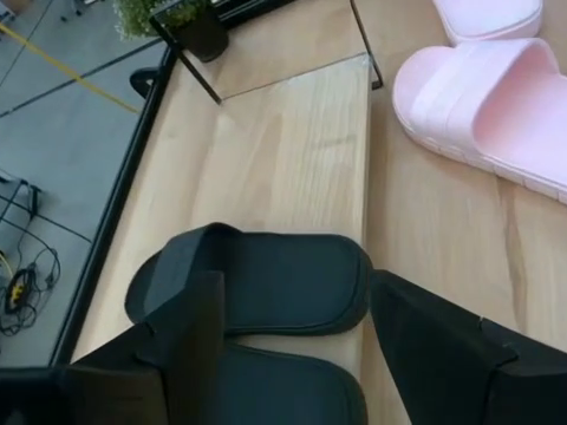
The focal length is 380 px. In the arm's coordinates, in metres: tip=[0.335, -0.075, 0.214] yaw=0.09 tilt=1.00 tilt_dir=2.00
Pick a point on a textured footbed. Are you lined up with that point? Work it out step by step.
Textured footbed: at (297, 275)
Spot straight below the gripper: (416, 389)
Error right in the image: about -0.061 m
Error up in the image: about 0.076 m
Image right, in the arm's axes = (cos(yaw), sin(yaw)) = (cos(0.09), sin(0.09)) = (0.996, 0.090)
Image up, in the arm's axes = (-sin(yaw), cos(yaw)) = (-0.090, 0.996)
Move = error right * image right + error up * image up = -0.061 * (0.996, 0.090) + 0.076 * (-0.090, 0.996) = (-0.068, 0.070) m
New position = tip + move = (0.335, -0.075) + (-0.068, 0.070) = (0.267, -0.005) m
Distance to move = sqrt((-0.068)^2 + 0.070^2) = 0.098 m
Lined up (within 0.02 m)? 0.098 >= 0.02, so no
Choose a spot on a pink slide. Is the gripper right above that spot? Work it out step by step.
Pink slide: at (514, 119)
Spot straight below the gripper: (416, 389)
Error right in the image: about 0.120 m
Error up in the image: about 0.186 m
Image right, in the arm's axes = (cos(yaw), sin(yaw)) = (cos(0.09), sin(0.09)) = (0.996, 0.090)
Image up, in the arm's axes = (-sin(yaw), cos(yaw)) = (-0.090, 0.996)
Move = error right * image right + error up * image up = 0.120 * (0.996, 0.090) + 0.186 * (-0.090, 0.996) = (0.103, 0.196) m
New position = tip + move = (0.335, -0.075) + (0.103, 0.196) = (0.438, 0.121) m
Distance to move = sqrt(0.103^2 + 0.196^2) = 0.221 m
Lined up (within 0.02 m)? 0.221 >= 0.02, so no
